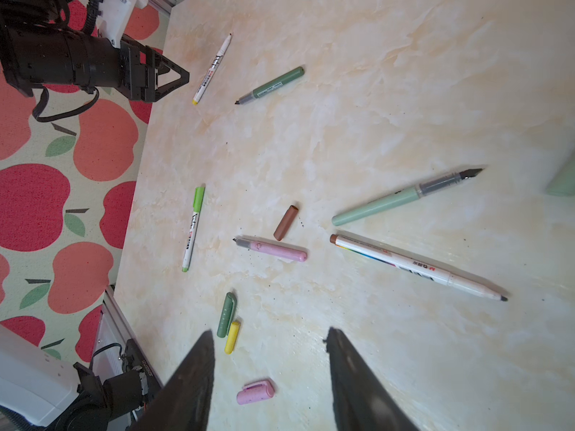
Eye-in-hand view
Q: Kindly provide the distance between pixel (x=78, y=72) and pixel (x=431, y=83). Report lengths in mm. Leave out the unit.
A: 390
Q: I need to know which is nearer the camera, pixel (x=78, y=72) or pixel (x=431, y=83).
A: pixel (x=431, y=83)
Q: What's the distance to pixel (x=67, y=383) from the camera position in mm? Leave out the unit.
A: 336
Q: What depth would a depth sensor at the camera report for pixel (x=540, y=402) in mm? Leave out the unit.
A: 167
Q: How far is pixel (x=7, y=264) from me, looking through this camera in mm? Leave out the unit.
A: 487
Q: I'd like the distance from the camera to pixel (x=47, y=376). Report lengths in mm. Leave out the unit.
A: 315
